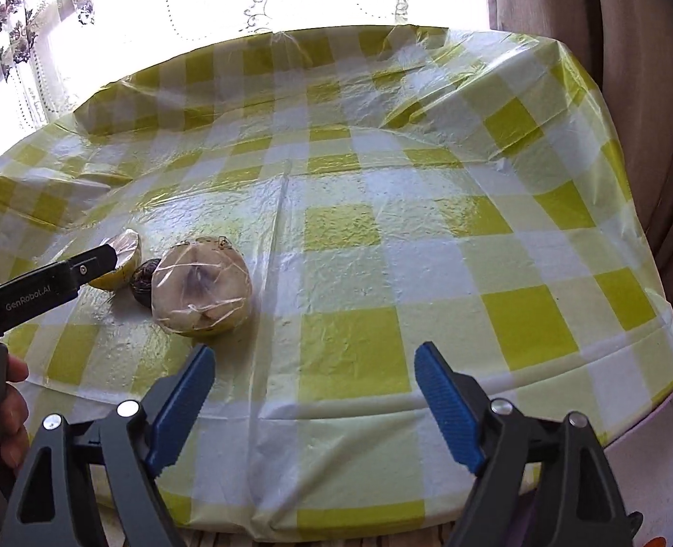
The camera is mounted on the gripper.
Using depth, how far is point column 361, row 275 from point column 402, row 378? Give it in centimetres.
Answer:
7.6
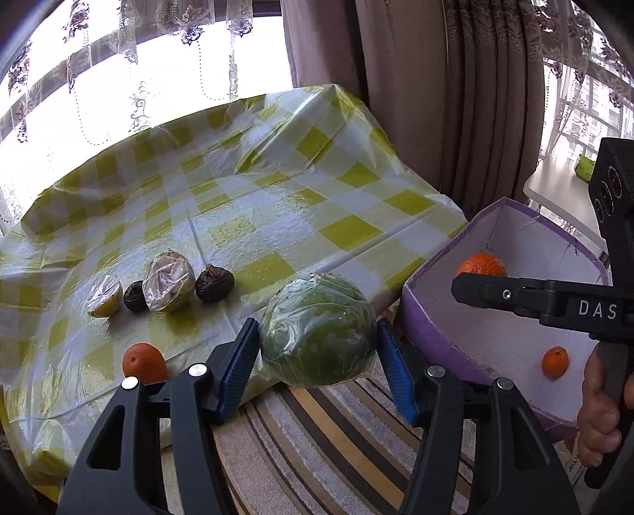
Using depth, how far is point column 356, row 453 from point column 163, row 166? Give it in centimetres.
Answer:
65.8
